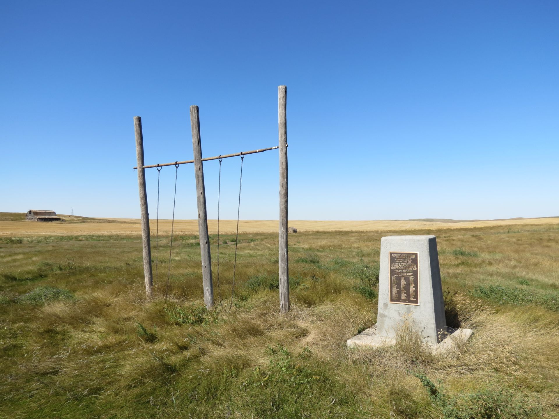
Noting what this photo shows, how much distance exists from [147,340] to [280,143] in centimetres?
447

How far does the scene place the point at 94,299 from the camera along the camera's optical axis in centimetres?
829

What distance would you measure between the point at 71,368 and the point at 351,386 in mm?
3947

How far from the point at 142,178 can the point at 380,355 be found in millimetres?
7505

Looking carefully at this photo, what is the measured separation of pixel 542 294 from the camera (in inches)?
322

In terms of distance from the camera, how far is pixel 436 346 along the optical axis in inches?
200

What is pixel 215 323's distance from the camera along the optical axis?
6.49 metres

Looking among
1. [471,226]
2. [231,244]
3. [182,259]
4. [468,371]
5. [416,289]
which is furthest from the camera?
[471,226]

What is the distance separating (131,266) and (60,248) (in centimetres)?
1171

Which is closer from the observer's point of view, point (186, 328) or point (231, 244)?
point (186, 328)

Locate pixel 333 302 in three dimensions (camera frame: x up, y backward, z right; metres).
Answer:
(-2.06, -7.40, 1.20)

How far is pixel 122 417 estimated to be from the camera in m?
3.75

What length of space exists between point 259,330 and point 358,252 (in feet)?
51.6

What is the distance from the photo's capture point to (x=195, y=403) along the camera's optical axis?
12.9ft

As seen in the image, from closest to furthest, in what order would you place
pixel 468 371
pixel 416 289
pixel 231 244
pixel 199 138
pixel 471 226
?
pixel 468 371, pixel 416 289, pixel 199 138, pixel 231 244, pixel 471 226

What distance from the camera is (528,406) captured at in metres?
3.49

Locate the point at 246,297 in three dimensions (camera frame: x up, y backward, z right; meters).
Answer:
(-2.18, -8.27, -0.81)

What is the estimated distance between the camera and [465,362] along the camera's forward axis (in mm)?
4496

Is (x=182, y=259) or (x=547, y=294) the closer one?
(x=547, y=294)

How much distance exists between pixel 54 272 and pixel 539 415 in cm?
1530

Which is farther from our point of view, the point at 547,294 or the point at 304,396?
the point at 547,294

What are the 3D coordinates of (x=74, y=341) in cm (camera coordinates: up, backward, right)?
(-238, -600, -369)

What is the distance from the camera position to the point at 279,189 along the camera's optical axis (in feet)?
22.7
